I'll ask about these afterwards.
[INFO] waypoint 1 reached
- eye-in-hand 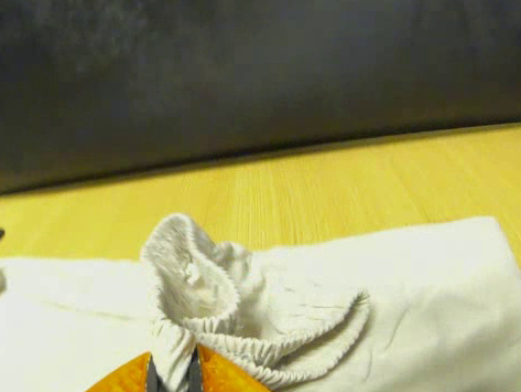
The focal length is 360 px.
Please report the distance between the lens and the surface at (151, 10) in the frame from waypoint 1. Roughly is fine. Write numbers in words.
Thirty-three centimetres
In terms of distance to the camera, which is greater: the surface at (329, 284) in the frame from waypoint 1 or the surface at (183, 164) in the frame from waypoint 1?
The surface at (183, 164) in the frame from waypoint 1
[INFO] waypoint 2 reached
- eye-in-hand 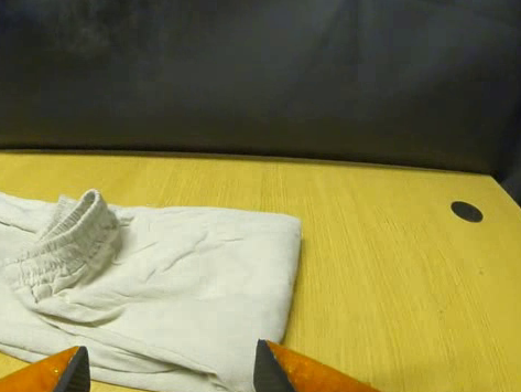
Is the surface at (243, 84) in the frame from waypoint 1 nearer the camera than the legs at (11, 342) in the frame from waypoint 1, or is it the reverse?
The legs at (11, 342) in the frame from waypoint 1
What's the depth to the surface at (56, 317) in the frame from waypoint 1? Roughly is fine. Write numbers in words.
Twenty centimetres
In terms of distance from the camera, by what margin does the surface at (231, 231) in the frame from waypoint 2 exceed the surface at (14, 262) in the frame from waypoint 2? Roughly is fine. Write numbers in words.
Ten centimetres
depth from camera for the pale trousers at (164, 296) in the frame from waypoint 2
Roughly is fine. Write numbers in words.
Twenty-eight centimetres
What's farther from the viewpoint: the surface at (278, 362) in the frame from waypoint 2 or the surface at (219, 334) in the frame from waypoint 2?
The surface at (219, 334) in the frame from waypoint 2
